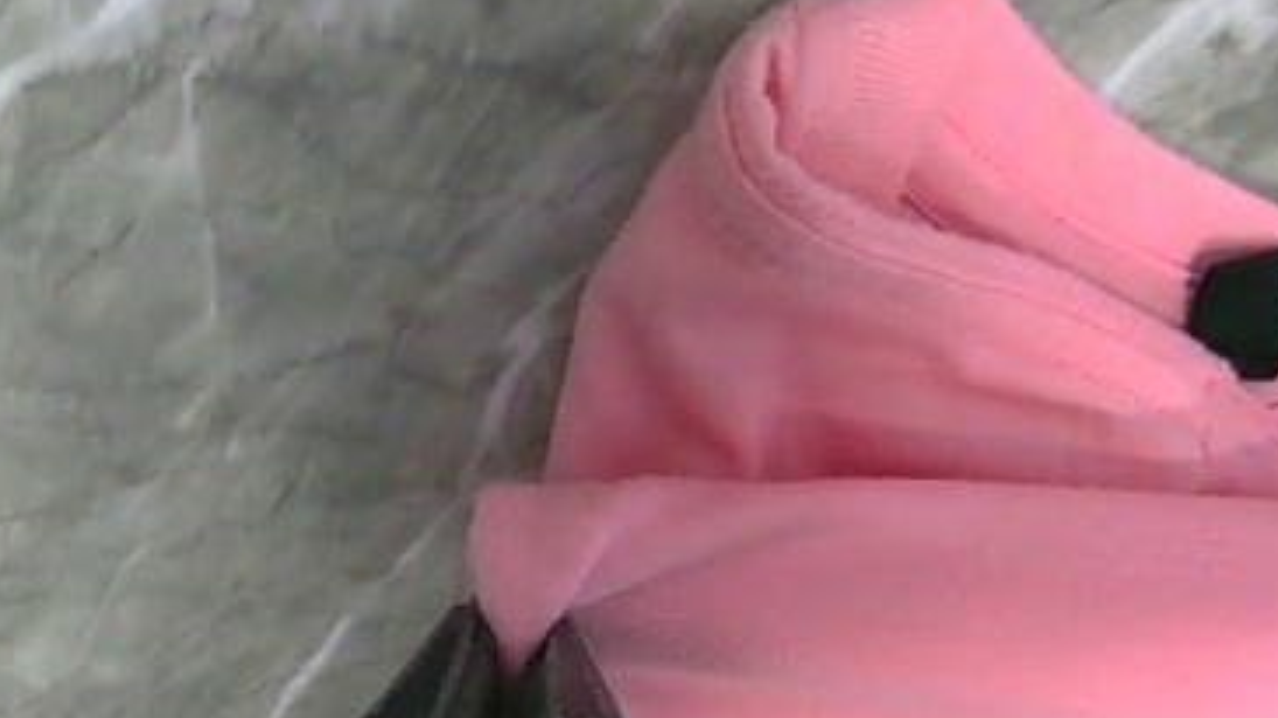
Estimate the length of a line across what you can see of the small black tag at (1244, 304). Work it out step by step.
Actual size ~ 1.5 cm
Edges: (1232, 362), (1256, 252)
Apparent size = sqrt((1256 - 1232)**2 + (362 - 252)**2) = 113 px
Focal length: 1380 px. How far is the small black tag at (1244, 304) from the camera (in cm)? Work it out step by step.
Distance from the camera = focal length * actual size / apparent size = 1380 * 1.5 / 113 = 18.3 cm
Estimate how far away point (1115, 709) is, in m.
0.173
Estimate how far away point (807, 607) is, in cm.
15.8
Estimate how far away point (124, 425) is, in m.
0.151
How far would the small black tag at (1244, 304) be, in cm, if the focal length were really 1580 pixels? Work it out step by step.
Distance from the camera = focal length * actual size / apparent size = 1580 * 1.5 / 113 = 21.0 cm
